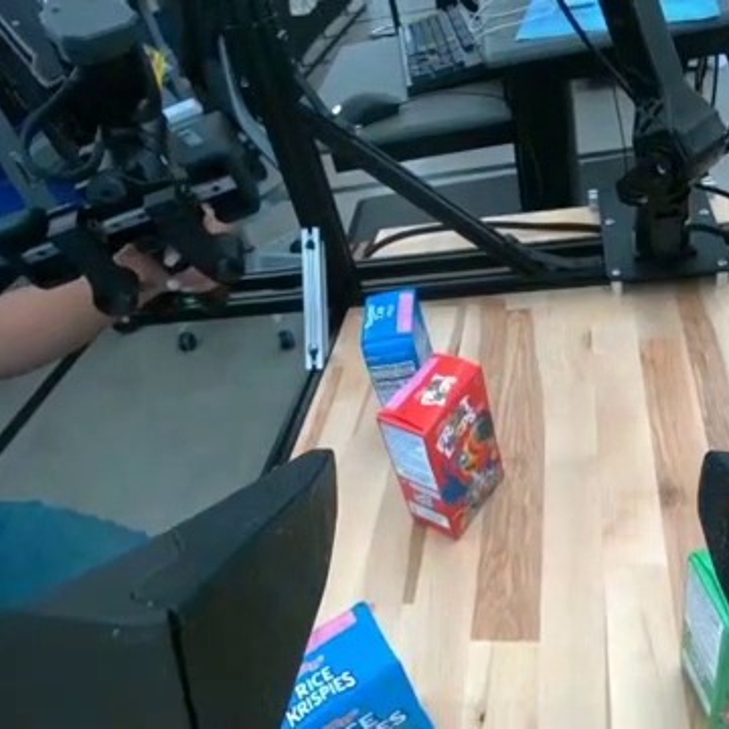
> Is the TCP nearer the blue cereal box at <393, 341> or the red box at <438, 424>?
The red box.
